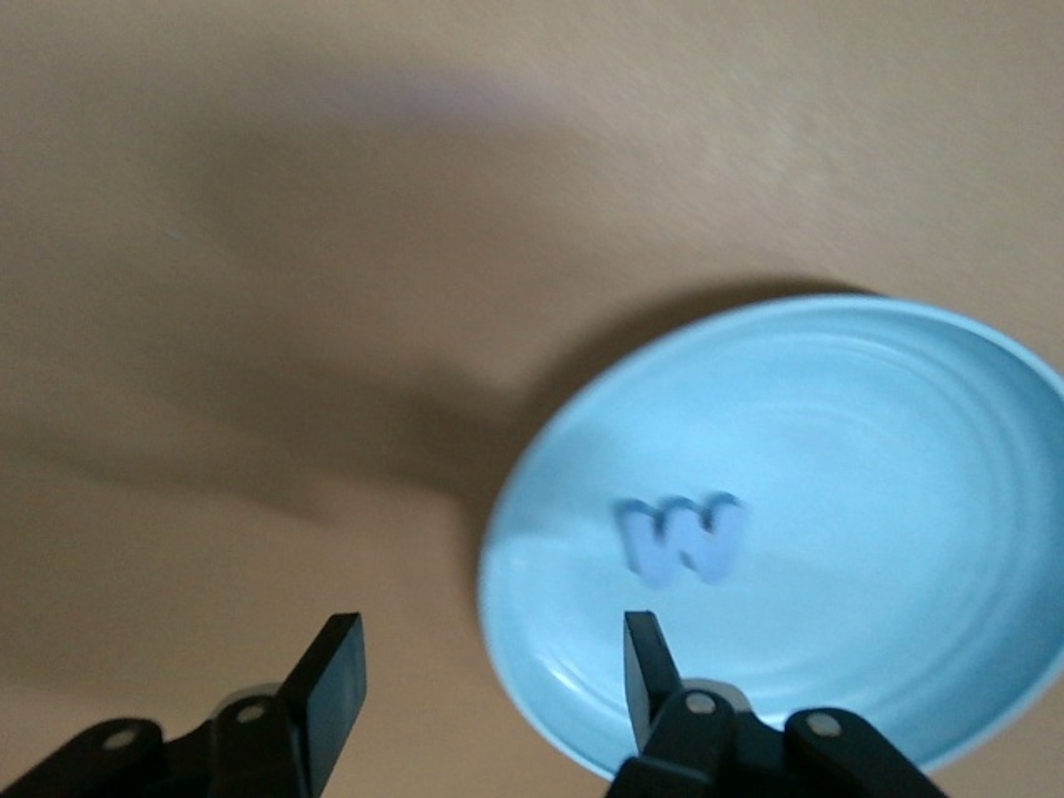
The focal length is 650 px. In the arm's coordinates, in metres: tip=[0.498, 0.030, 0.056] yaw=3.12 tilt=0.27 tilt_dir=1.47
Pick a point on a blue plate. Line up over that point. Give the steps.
Blue plate: at (898, 401)
Spot straight below the gripper: (501, 547)
Offset right in the picture ≈ 0.124 m
Offset up in the picture ≈ 0.041 m
Picture right, in the arm's axes = (cos(yaw), sin(yaw)) = (cos(3.12), sin(3.12)) = (-1.000, 0.022)
Picture up, in the arm's axes = (-sin(yaw), cos(yaw)) = (-0.022, -1.000)
Move = offset right × picture right + offset up × picture up = 0.124 × (-1.000, 0.022) + 0.041 × (-0.022, -1.000) = (-0.125, -0.038) m
Goal = tip + move = (0.498, 0.030) + (-0.125, -0.038) = (0.373, -0.008) m
Length of the move = √((-0.125)² + (-0.038)²) = 0.131 m
Lined up already (within 0.02 m)? 0.131 ≥ 0.02, so no
